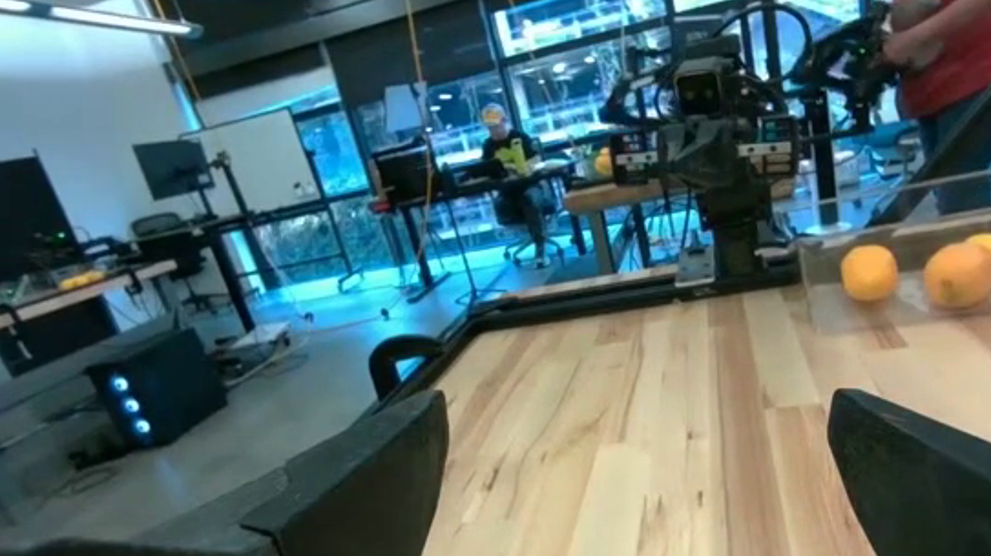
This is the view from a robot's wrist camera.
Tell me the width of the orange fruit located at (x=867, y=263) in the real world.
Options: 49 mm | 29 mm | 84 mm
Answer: 49 mm
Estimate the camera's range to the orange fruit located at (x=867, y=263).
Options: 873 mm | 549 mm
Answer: 549 mm
